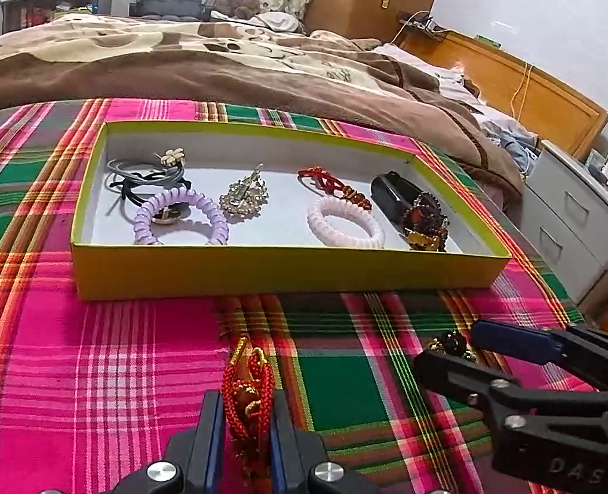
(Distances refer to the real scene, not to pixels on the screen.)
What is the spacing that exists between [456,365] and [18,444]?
7.16 inches

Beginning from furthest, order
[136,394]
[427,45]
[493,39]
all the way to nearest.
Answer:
[427,45]
[493,39]
[136,394]

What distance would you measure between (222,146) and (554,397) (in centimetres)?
26.8

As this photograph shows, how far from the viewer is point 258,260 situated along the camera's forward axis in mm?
166

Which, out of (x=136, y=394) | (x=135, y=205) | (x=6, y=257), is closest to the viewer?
(x=136, y=394)

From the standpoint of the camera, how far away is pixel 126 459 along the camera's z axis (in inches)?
4.01

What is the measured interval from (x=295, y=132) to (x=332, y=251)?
6.18 inches

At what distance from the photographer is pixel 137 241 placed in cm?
17.5

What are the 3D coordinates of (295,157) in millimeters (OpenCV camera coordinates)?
(-5, -75, 306)

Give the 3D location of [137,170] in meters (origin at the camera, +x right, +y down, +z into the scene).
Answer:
(-0.119, -0.059, 0.245)

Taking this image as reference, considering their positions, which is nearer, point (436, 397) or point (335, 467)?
point (335, 467)

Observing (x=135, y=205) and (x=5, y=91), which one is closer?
(x=135, y=205)

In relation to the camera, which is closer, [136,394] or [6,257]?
[136,394]

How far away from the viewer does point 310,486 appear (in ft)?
0.226

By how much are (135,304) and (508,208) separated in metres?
1.176

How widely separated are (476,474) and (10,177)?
0.349 m

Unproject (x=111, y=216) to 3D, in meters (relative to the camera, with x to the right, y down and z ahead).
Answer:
(-0.114, -0.021, 0.198)

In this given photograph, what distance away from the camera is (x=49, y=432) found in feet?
0.318

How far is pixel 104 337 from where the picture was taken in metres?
0.137

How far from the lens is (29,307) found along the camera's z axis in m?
0.134

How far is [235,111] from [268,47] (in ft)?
2.701

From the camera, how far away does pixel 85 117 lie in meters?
0.304

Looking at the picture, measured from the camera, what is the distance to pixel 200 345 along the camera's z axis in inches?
5.93
